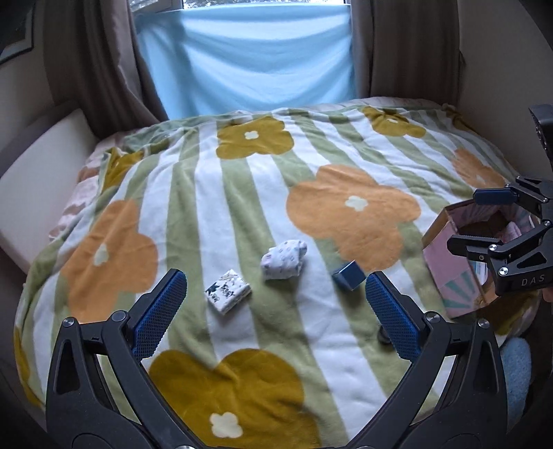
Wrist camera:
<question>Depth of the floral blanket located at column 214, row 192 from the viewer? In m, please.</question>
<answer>approx. 0.46 metres</answer>
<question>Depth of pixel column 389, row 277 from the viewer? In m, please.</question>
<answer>approx. 0.32 metres</answer>
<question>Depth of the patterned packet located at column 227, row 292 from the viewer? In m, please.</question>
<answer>approx. 0.30 metres</answer>
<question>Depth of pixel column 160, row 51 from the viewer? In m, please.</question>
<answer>approx. 0.71 metres</answer>
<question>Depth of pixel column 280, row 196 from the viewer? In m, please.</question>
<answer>approx. 0.46 metres</answer>
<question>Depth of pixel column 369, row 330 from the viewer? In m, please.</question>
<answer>approx. 0.27 metres</answer>
